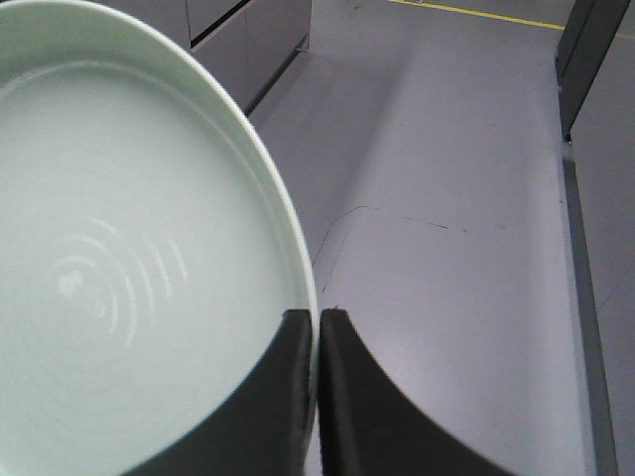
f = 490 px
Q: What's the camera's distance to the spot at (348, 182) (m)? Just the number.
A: 1.801
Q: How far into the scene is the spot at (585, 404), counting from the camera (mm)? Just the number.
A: 1205
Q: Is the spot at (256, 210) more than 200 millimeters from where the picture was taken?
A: no
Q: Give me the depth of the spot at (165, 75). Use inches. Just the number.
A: 5.8
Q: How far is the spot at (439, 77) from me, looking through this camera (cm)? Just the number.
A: 245.8
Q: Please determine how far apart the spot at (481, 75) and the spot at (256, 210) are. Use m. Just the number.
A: 2.616
